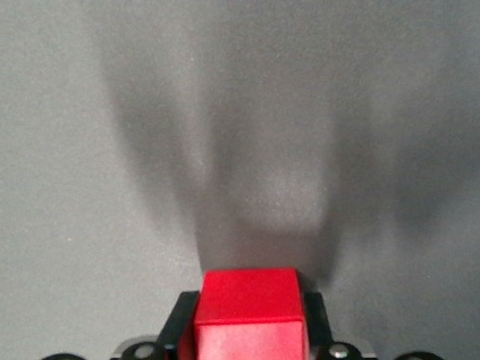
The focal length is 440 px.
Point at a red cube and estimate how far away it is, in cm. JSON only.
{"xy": [251, 336], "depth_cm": 13.3}
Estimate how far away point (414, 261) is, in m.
0.16
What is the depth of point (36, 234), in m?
0.17
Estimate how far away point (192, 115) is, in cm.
15.0
